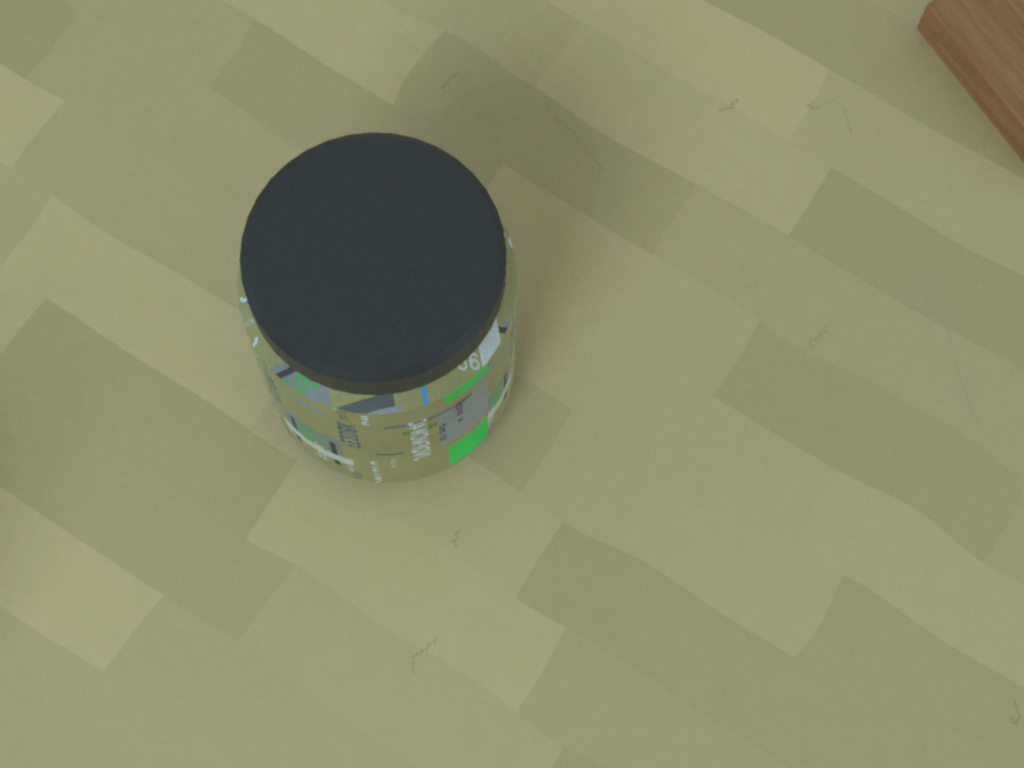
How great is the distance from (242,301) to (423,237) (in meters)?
0.052

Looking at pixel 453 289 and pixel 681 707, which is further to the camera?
pixel 681 707

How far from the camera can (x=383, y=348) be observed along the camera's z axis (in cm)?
50.2

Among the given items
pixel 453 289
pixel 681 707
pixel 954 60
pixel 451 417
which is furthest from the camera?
pixel 954 60

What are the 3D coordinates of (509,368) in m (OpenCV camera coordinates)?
(-0.001, -0.004, 0.566)

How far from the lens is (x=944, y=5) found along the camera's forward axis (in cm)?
62.0

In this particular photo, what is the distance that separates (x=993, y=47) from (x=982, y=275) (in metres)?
0.069

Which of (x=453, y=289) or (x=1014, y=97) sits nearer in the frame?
(x=453, y=289)

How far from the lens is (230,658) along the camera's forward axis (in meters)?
0.579

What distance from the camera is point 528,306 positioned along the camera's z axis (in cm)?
61.0

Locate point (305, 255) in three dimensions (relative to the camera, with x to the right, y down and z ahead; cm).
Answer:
(-5.1, -3.2, 50.9)

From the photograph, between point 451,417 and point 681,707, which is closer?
point 451,417

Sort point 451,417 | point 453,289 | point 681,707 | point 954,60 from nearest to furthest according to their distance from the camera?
point 453,289 → point 451,417 → point 681,707 → point 954,60

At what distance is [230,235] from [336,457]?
87 mm

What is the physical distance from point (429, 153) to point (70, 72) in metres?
0.166

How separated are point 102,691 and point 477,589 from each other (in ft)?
0.359

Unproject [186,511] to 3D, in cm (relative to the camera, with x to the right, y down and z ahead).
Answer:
(-9.4, 3.7, 59.1)

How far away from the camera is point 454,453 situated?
0.577m

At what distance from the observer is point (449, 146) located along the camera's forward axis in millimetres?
624

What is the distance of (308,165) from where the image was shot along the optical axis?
0.516 metres

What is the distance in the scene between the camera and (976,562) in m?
0.588

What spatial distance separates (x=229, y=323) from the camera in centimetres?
60.7

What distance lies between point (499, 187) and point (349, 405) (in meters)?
0.127
